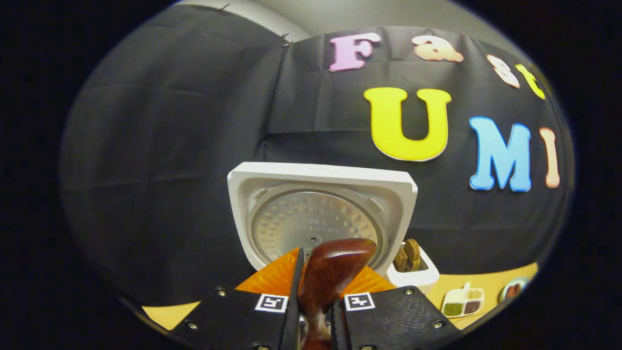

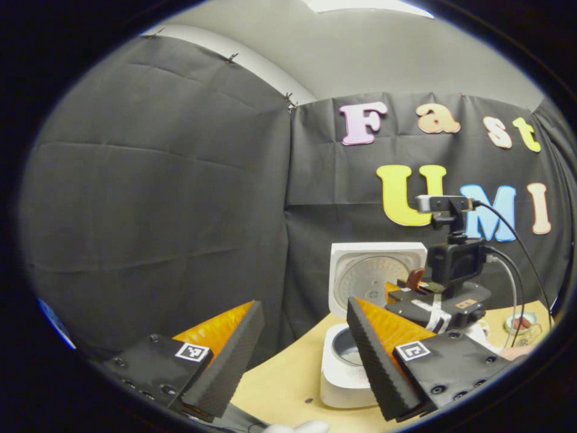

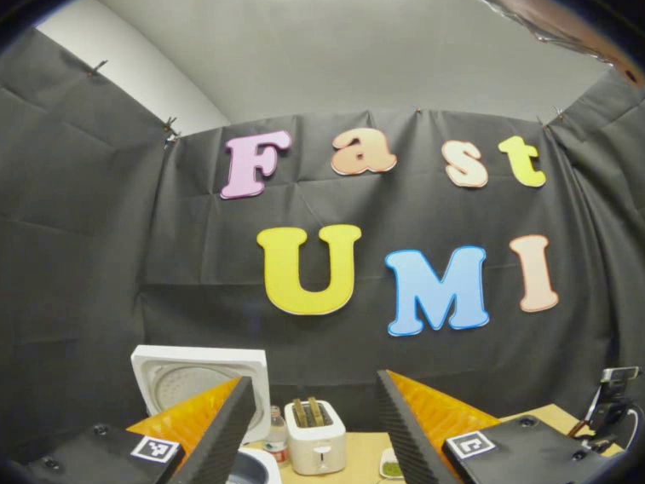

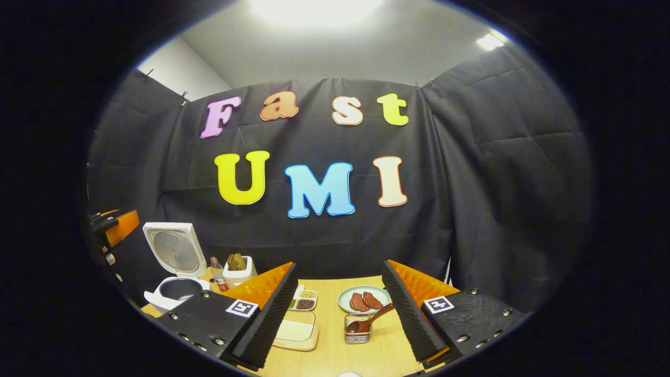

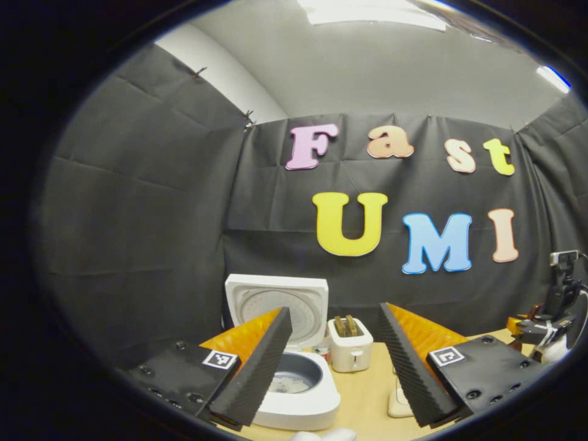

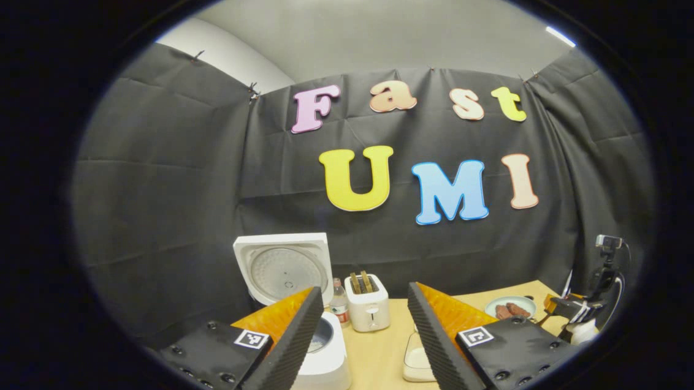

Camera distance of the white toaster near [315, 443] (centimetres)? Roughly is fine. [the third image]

44

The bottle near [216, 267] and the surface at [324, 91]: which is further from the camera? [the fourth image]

surface at [324, 91]

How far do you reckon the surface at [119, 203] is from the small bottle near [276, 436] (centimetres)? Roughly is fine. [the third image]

110

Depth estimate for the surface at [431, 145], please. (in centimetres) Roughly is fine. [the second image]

74

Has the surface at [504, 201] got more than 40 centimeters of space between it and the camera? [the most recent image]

yes

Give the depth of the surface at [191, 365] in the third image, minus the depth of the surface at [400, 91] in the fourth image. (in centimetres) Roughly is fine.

-58

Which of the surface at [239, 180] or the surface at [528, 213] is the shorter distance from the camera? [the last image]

surface at [528, 213]

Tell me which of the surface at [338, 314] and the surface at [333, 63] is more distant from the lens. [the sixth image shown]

surface at [333, 63]

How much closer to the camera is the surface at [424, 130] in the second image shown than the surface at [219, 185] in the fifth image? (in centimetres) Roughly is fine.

34

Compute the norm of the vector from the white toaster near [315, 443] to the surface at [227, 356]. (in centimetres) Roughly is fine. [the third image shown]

32

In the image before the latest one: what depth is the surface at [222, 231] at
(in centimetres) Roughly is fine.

112

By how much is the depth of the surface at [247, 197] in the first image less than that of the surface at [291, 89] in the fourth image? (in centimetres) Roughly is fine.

69

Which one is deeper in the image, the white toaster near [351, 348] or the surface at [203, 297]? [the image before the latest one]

surface at [203, 297]

